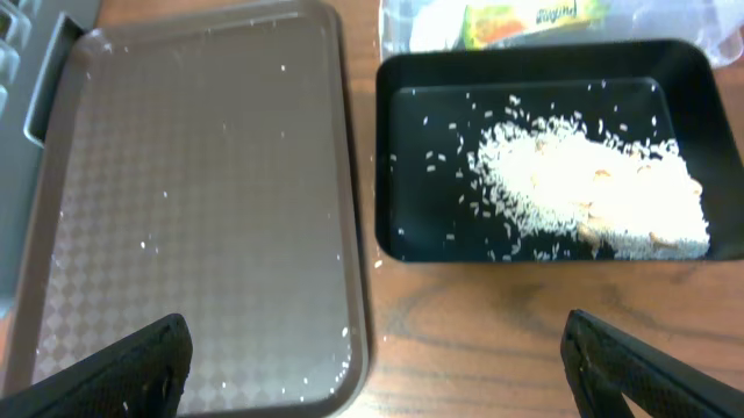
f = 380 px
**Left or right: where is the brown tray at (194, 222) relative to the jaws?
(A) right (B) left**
(B) left

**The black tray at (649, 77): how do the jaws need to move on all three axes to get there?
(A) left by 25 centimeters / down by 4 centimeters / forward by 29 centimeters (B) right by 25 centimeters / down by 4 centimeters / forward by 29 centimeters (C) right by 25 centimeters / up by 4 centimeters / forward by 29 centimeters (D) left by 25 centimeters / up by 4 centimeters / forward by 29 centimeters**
(C) right by 25 centimeters / up by 4 centimeters / forward by 29 centimeters

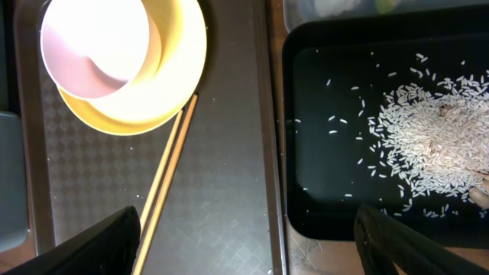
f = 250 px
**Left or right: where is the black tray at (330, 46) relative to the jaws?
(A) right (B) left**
(A) right

